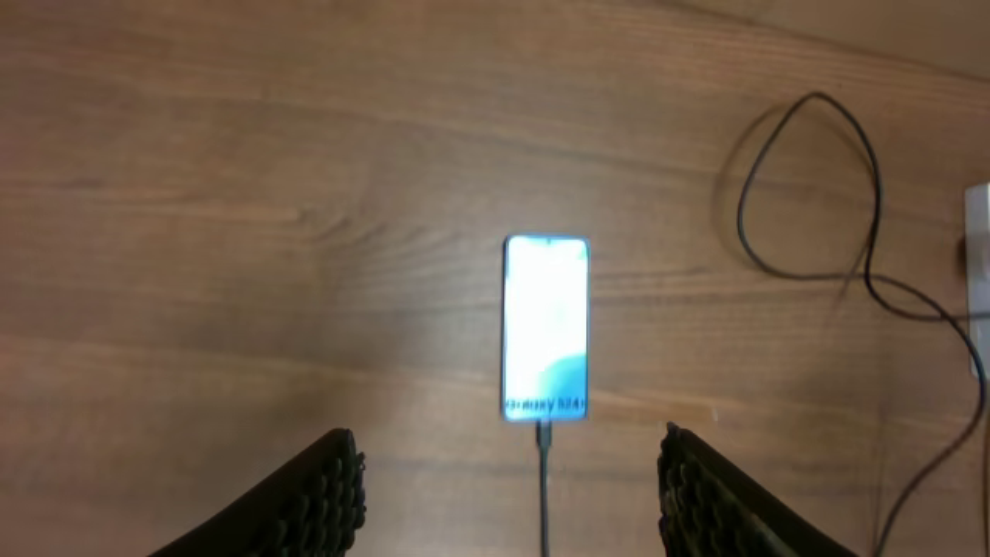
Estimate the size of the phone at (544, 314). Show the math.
True size ≈ 15.8 cm
Opposite edges: (543, 420), (546, 236)
Size in the image = sqrt((546 - 543)^2 + (420 - 236)^2) = 184 px
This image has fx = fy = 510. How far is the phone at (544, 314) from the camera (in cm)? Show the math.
Distance from the camera = focal length * true size / size in the image = 510 * 15.8 / 184 = 43.8 cm
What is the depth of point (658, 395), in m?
0.459
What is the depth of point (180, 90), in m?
0.397
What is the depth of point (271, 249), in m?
0.402
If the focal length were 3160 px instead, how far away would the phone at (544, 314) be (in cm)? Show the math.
Distance from the camera = focal length * true size / size in the image = 3160 * 15.8 / 184 = 271.3 cm
